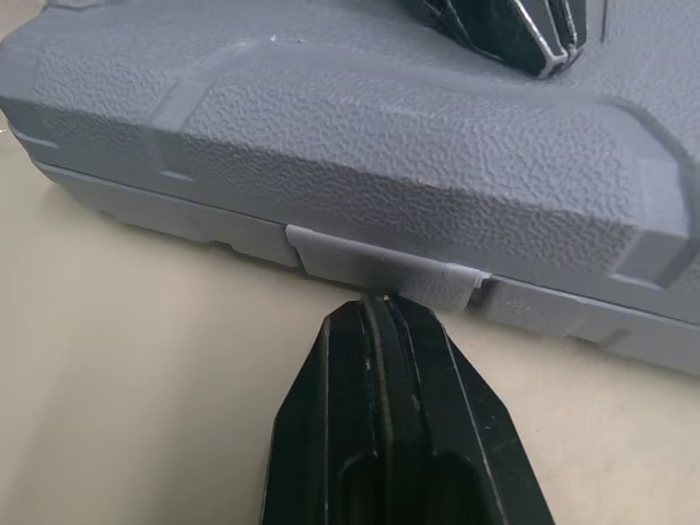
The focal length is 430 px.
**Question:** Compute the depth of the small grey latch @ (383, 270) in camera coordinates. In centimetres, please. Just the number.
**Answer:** 8.6

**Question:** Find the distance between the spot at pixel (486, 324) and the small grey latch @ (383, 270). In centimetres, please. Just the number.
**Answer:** 3.0

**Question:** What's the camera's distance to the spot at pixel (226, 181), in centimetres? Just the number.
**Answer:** 8.1

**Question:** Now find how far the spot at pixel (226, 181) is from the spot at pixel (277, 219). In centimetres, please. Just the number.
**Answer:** 1.2

